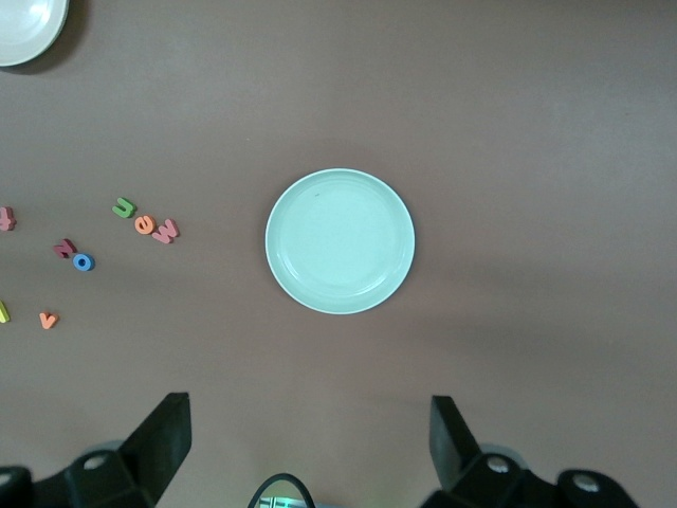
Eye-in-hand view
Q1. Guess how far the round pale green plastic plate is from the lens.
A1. 0.562 meters.

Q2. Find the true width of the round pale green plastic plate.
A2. 0.197 meters.

